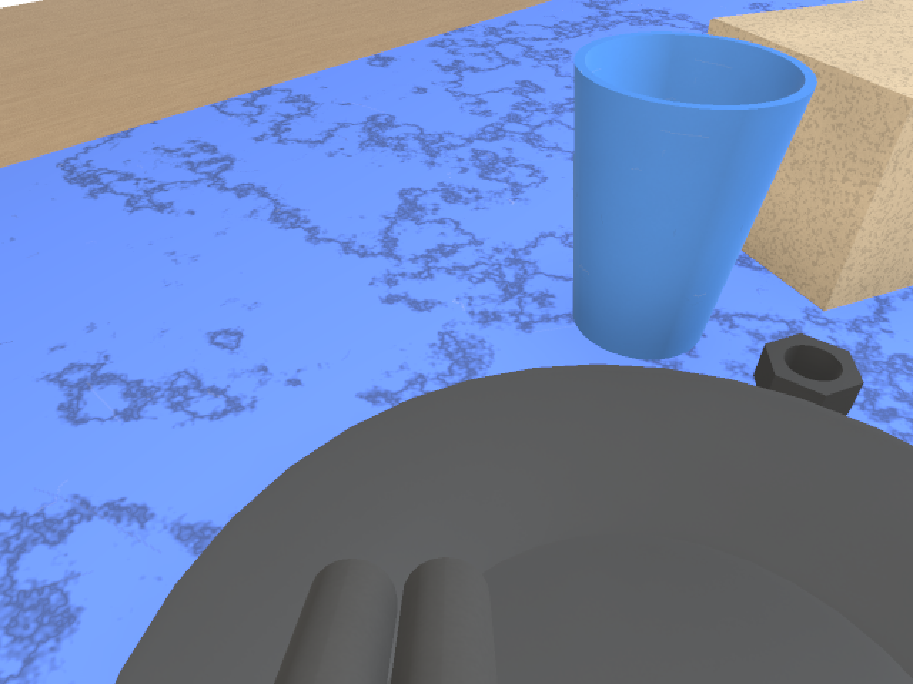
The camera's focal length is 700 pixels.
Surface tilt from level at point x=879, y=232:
90 deg
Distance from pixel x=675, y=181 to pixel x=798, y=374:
86 mm
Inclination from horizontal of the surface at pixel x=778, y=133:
83 deg
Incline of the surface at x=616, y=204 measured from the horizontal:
84 deg
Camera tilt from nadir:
51 deg
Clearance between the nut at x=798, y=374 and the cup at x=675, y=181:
20 mm
